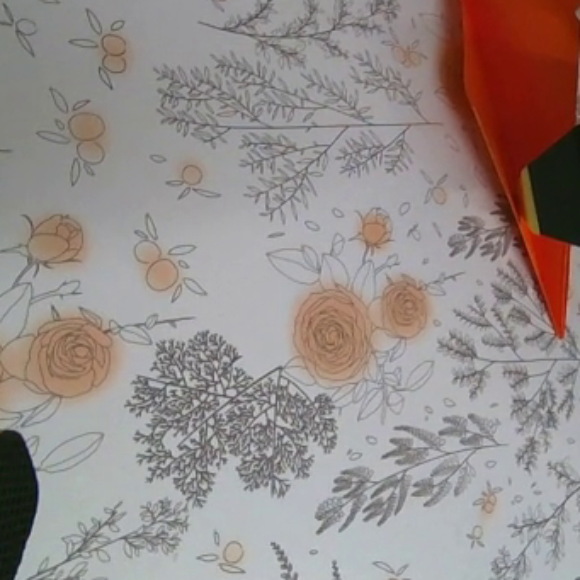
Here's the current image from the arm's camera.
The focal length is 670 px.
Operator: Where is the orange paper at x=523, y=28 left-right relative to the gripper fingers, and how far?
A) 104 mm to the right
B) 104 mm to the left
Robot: A)
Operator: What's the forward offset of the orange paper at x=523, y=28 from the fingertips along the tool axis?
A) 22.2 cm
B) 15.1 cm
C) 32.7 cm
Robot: C)
